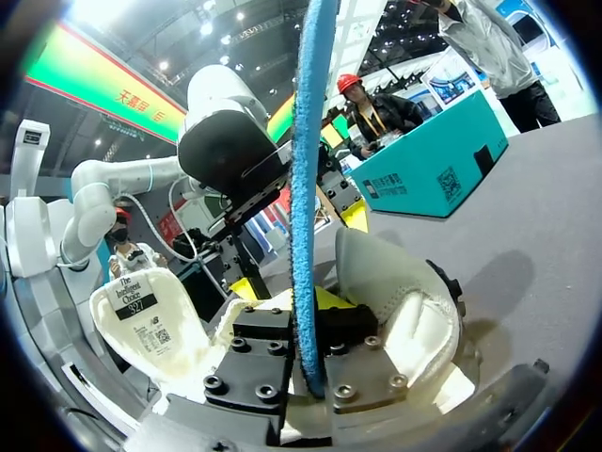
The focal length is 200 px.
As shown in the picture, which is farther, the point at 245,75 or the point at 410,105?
the point at 245,75

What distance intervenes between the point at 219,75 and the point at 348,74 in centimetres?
143.9

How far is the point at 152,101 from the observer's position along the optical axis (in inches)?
140.56

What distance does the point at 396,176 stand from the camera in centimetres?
33.5

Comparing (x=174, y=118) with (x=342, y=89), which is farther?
(x=174, y=118)

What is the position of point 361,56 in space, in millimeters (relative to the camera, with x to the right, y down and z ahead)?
(2228, -6348, 5756)

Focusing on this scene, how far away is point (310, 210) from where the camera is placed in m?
0.062

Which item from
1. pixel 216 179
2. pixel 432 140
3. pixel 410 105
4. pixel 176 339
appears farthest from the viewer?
pixel 410 105

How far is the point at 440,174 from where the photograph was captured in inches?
9.61

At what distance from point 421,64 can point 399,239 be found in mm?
9380

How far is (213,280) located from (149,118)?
536.0cm

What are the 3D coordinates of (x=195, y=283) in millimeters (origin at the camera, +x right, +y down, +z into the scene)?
(-1224, 746, 1888)

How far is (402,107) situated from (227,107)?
4.922ft

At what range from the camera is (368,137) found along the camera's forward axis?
1.389 meters

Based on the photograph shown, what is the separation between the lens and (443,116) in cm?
23.7

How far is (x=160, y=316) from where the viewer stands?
0.334ft

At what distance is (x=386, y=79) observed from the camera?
248.41 inches
